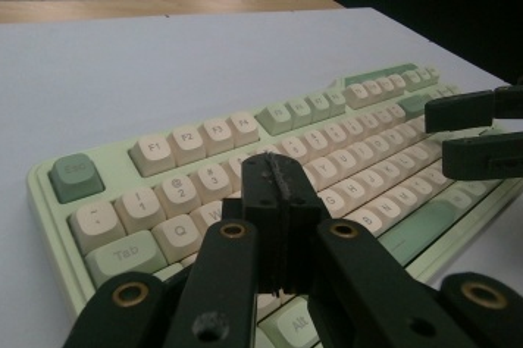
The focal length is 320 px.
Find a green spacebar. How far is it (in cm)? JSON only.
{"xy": [409, 238], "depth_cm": 16.3}
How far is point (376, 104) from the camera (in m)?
0.255
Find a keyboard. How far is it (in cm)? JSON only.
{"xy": [128, 196], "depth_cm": 13.7}
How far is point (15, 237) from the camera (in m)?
0.152
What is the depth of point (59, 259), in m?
0.122
